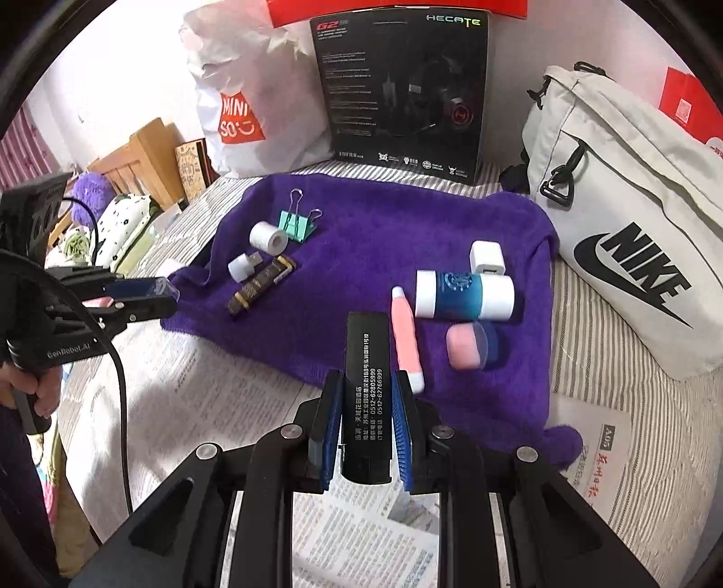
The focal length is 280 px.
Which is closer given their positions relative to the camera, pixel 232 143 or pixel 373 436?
pixel 373 436

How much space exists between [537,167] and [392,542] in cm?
34.0

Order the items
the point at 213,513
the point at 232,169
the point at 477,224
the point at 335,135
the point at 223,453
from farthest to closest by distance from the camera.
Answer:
the point at 232,169 → the point at 335,135 → the point at 477,224 → the point at 223,453 → the point at 213,513

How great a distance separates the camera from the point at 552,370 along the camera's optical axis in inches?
7.28

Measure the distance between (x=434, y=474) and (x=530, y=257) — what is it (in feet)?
0.719

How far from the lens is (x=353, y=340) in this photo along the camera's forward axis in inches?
4.96

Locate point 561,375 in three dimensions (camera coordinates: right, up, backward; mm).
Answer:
(157, -55, -182)

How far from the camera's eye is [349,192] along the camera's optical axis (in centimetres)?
29.1

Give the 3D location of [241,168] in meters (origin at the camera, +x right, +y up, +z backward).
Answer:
(-0.203, 0.223, -0.374)

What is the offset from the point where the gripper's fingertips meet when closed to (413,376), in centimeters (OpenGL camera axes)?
(3.0, -1.0, -5.4)

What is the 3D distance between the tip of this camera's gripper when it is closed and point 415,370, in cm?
6.5

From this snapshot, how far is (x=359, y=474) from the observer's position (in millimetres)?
98

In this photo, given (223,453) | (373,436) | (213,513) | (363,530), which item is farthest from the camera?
(363,530)

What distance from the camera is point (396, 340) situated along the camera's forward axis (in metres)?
0.203

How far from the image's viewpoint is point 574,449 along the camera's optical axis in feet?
0.423

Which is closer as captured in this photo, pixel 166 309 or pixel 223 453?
pixel 223 453

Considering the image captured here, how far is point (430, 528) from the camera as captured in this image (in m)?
0.137

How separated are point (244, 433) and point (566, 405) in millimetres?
251

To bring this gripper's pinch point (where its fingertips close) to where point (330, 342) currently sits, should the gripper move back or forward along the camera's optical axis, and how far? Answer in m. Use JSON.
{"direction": "forward", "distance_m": 0.088}

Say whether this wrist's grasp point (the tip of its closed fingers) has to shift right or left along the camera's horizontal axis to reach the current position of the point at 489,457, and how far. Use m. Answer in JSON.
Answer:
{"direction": "right", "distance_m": 0.036}

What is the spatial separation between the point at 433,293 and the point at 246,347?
0.511 ft

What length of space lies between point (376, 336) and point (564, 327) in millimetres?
189

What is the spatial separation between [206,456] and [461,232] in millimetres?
272

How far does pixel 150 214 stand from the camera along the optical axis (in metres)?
0.843

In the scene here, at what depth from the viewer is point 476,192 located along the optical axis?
1.036 feet

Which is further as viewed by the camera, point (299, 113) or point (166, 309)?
point (299, 113)

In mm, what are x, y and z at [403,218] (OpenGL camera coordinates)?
(38, 94, -281)
